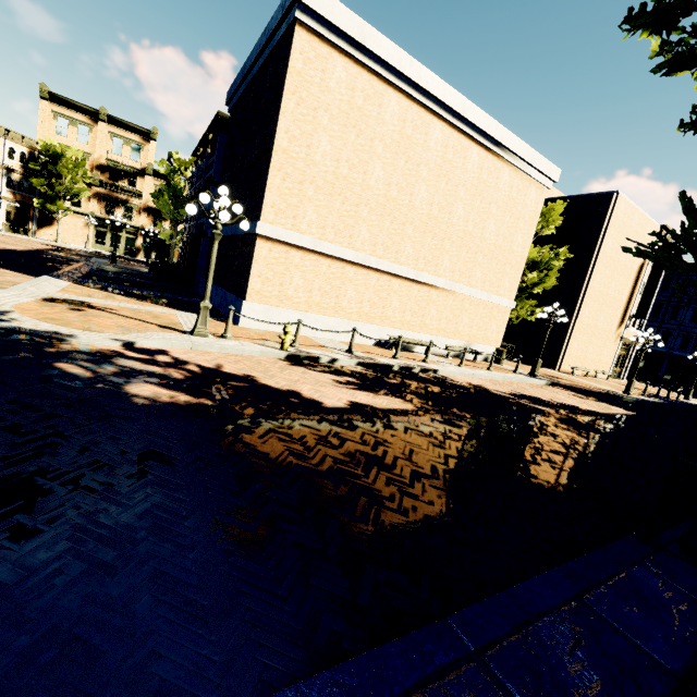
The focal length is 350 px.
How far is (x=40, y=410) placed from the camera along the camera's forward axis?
13.0 ft

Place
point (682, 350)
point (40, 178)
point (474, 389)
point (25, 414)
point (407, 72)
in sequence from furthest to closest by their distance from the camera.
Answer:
point (682, 350)
point (40, 178)
point (407, 72)
point (474, 389)
point (25, 414)

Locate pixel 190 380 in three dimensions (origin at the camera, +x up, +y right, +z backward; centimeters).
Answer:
(-55, -272, -598)

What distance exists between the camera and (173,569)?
2.37m

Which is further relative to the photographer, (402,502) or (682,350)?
(682,350)

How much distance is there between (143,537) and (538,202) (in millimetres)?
21212

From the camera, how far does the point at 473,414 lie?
8086 mm

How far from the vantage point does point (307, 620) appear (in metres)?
2.23

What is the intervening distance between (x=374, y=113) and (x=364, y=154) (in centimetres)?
139

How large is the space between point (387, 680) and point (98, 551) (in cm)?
200

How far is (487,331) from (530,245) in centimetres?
627

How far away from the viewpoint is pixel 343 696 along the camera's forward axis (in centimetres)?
171

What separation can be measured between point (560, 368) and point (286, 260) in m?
20.5

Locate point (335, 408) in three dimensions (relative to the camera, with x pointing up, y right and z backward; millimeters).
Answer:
(-1089, -226, -6277)

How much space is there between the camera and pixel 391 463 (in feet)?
15.3

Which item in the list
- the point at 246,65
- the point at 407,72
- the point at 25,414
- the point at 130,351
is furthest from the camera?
the point at 246,65

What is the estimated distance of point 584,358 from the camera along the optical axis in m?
24.9

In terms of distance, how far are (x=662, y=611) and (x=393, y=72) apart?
50.0ft

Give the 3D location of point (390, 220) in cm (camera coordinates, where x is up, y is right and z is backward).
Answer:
(510, 167, -1388)

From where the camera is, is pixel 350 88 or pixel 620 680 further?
pixel 350 88

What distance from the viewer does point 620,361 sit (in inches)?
1125

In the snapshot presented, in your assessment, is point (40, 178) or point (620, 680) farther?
point (40, 178)

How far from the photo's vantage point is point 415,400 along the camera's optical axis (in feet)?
26.7
